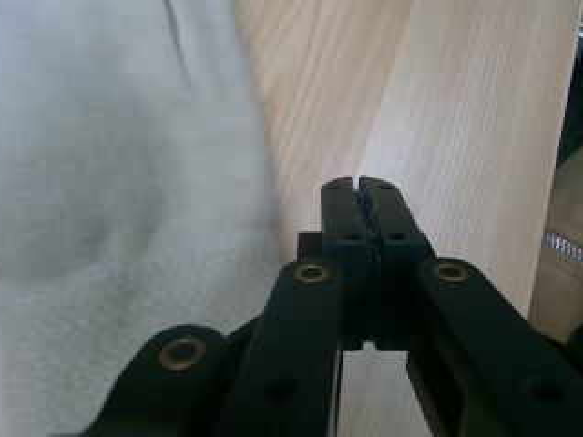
Tell me how far into the scene pixel (66, 77) sits, measured from the camera. [mm]
Answer: 129
Work out how far pixel (356, 221) is from the camera's viewpoint. [mm]
Answer: 87
So is pixel (28, 217) further from the camera than 88 mm, would you say?
Answer: yes
Is pixel (241, 343) nearer the camera than pixel (547, 197), or is it the reverse?
Answer: pixel (241, 343)
Which one's further back, pixel (328, 261) or pixel (279, 243)?
Answer: pixel (279, 243)
If you measured straight from pixel (279, 243) to pixel (241, 343) with a ruler, what would you get (mm)?
Answer: 66
